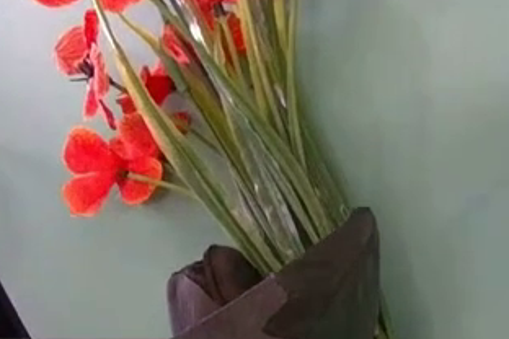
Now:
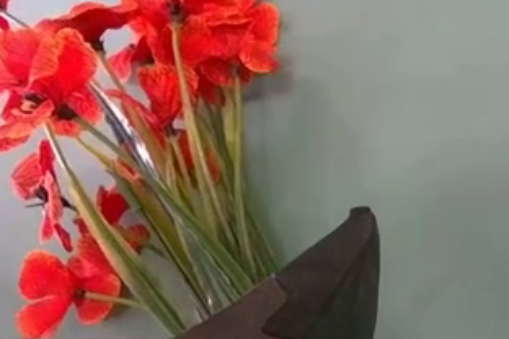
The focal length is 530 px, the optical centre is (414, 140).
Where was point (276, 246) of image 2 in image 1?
[322, 138]
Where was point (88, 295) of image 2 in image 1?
[131, 176]
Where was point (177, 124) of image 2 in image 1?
[226, 5]
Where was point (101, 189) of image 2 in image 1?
[146, 69]
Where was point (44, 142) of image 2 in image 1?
[90, 13]
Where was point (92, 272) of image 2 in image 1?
[134, 155]
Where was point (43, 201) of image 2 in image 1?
[87, 76]
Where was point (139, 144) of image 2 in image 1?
[190, 19]
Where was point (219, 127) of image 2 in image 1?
[270, 14]
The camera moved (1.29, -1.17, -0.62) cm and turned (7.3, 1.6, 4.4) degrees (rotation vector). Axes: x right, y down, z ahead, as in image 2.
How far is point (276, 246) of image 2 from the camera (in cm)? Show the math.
Match in image 1: (322, 138)
Lens distortion: small
Without the rotation = (322, 138) rotated by (-7.3, -1.6, -4.4) degrees = (309, 214)
Parallax in x = 309 - 276 = 33 px
Pixels from centre = 309 - 414 = -105 px
Depth = (focal length * move right - pixels from centre * move ahead) / parallax = (530 * 1.29 - (-105) * (-0.62)) / 33 = (683.7 - 65.1) / 33 = 618.6 / 33 = 18.7 cm
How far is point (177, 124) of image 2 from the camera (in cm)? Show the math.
Match in image 1: (226, 5)
Lens distortion: small
Without the rotation = (226, 5) rotated by (-7.3, -1.6, -4.4) degrees = (206, 89)
Parallax in y = 89 - 124 = -35 px
Pixels from centre = 89 - 140 = -51 px
Depth = (focal length * move down - pixels from centre * move ahead) / parallax = (530 * (-1.17) - (-51) * (-0.62)) / (-35) = (-620.1 - 31.62) / (-35) = -651.72 / (-35) = 18.6 cm
